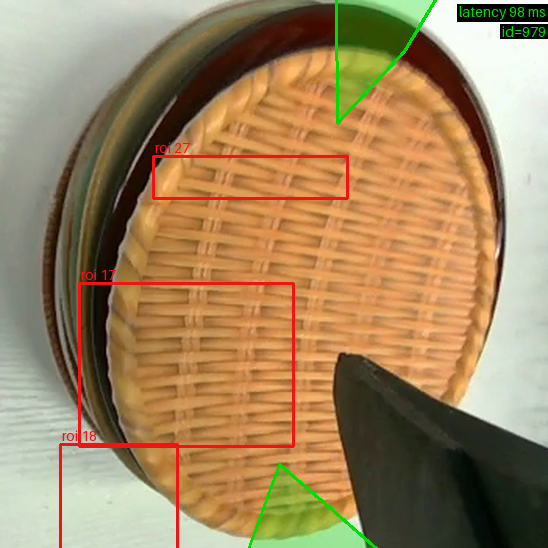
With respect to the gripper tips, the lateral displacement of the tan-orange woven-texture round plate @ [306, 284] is 0.049 metres to the right.
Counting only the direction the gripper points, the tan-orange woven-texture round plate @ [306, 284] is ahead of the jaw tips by 0.059 metres.
